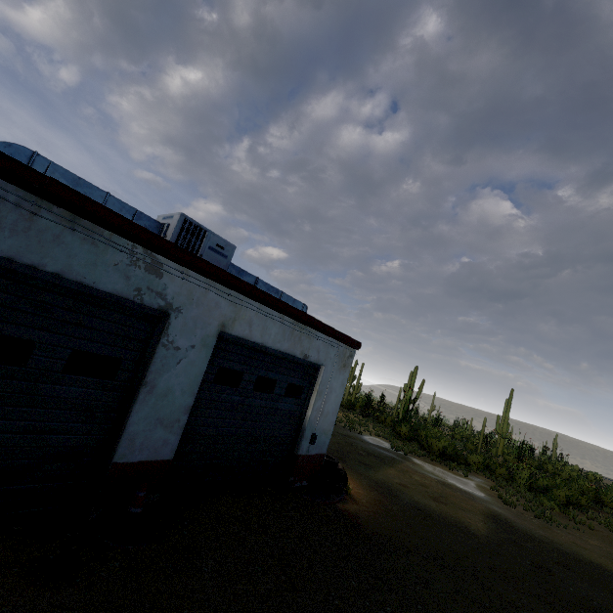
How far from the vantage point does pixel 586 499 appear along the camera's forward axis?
2208 centimetres

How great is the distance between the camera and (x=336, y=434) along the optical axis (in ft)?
65.0

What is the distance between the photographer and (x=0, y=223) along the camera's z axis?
3.50 m

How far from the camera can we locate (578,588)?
27.5ft

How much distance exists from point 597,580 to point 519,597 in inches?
222

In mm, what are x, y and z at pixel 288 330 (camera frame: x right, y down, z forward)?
(-414, 580, 7289)

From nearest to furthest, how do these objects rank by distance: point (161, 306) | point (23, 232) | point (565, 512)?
point (23, 232), point (161, 306), point (565, 512)

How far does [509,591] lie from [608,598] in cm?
417

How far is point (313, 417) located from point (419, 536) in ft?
13.4

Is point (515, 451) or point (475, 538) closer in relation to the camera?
point (475, 538)

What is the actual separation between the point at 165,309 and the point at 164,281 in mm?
456

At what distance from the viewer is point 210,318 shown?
5679 mm

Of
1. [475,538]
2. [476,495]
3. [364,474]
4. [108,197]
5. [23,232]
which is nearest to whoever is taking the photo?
[23,232]

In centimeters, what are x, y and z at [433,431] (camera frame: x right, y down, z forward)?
(1270, 1256, 3125)

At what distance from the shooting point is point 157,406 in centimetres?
513

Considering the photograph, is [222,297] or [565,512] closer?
[222,297]

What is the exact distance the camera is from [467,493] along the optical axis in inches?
619

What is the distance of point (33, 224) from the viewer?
371cm

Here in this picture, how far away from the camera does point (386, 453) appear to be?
1958 cm

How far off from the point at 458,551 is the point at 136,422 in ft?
28.4

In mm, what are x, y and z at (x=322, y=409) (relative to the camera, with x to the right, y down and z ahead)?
(432, 2875, 8710)

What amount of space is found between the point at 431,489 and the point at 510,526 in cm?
303

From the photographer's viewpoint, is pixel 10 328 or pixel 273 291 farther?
pixel 273 291
